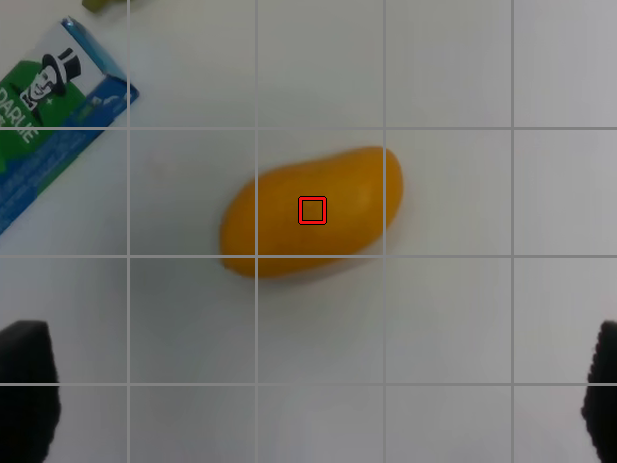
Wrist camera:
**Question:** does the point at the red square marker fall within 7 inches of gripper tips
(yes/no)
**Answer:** No.

